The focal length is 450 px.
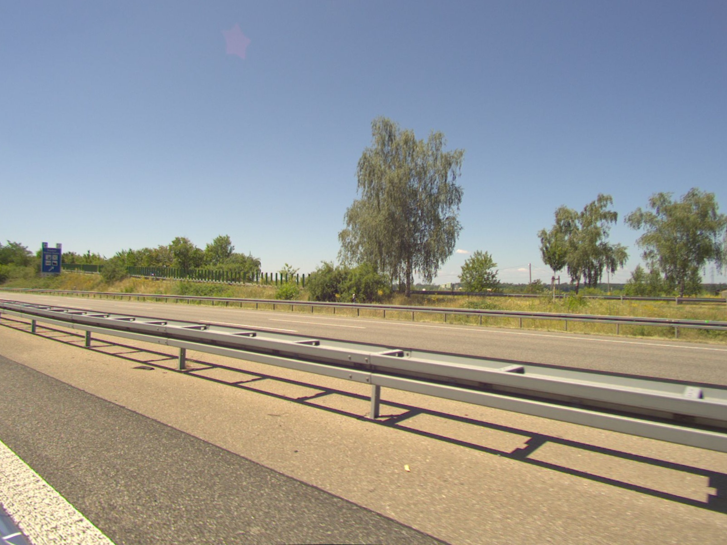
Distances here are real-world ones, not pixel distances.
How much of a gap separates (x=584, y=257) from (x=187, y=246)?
5351 centimetres

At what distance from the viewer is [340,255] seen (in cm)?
4692

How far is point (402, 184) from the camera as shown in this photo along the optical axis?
32.4 metres

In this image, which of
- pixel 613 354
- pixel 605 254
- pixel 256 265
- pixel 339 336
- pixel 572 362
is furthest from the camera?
pixel 256 265

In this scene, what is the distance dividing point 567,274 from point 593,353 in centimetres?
3064

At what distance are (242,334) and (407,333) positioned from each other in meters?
6.33

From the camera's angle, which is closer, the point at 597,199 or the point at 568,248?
the point at 568,248

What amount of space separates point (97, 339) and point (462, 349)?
952cm

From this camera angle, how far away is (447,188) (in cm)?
3386

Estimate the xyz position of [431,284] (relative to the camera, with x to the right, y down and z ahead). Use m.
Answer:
(5.09, 0.87, 34.53)

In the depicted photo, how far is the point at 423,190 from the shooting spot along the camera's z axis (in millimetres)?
34981

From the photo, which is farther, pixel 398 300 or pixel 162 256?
pixel 162 256

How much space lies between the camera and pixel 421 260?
3358 cm

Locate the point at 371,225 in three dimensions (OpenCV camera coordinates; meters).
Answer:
(0.55, -3.15, 31.67)

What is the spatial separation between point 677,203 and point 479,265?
61.9ft

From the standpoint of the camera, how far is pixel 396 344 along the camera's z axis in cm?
1255

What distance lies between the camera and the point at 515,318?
867 inches

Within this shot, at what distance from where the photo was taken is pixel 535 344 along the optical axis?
14.6 metres

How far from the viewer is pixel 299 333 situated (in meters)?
15.3

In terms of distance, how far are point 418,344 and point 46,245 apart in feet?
280

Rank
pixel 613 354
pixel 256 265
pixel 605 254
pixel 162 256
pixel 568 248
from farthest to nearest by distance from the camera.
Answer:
pixel 162 256 → pixel 256 265 → pixel 605 254 → pixel 568 248 → pixel 613 354

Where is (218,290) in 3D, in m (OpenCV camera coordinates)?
(-14.31, 1.77, 44.01)

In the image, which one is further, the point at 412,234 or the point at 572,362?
the point at 412,234
